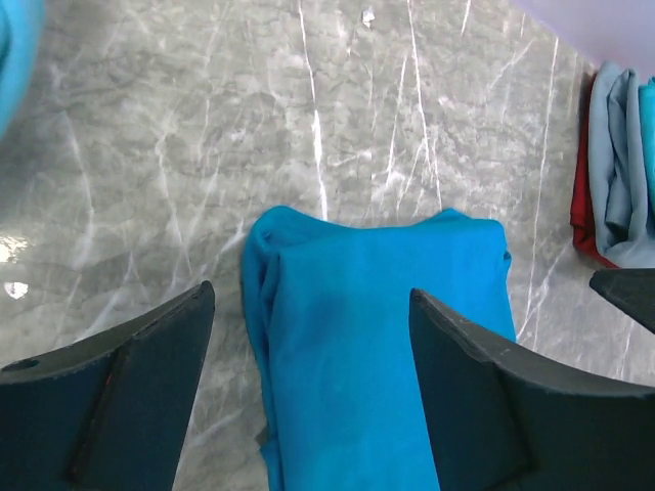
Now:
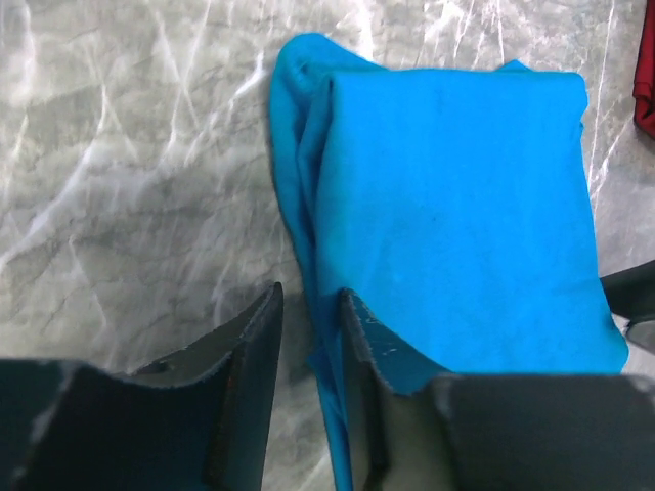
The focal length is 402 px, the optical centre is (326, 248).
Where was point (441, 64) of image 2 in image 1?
[385, 217]
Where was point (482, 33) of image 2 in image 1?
[422, 189]
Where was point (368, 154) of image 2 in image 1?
[313, 296]
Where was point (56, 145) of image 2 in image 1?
[96, 292]
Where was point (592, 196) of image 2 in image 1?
[532, 311]
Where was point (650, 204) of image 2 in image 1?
[597, 314]
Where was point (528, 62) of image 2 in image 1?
[464, 207]
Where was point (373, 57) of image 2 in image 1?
[327, 217]
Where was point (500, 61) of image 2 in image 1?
[439, 209]
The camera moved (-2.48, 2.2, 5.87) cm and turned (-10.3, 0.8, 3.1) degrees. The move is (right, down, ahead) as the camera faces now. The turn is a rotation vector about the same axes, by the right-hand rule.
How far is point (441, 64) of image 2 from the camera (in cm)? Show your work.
Match in image 1: (385, 217)
Lens distortion: small
With the camera's turn undone = (385, 217) rotated by (10.3, -0.8, -3.1) degrees = (377, 139)
Shift in y = 139 - 64 = 75 px
Pixels from centre = 139 - 248 = -109 px
Depth = (focal length * move down - pixels from centre * move ahead) / shift = (402 * 2.2 - (-109) * 5.87) / 75 = (884.4 - (-639.83)) / 75 = 1524.23 / 75 = 20.3 cm
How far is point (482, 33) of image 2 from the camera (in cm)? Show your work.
Match in image 1: (422, 189)
Lens distortion: small
With the camera's turn undone = (422, 189) rotated by (10.3, -0.8, -3.1) degrees = (415, 107)
Shift in y = 107 - 33 = 74 px
Pixels from centre = 107 - 248 = -141 px
Depth = (focal length * move down - pixels from centre * move ahead) / shift = (402 * 2.2 - (-141) * 5.87) / 74 = (884.4 - (-827.67)) / 74 = 1712.07 / 74 = 23.1 cm
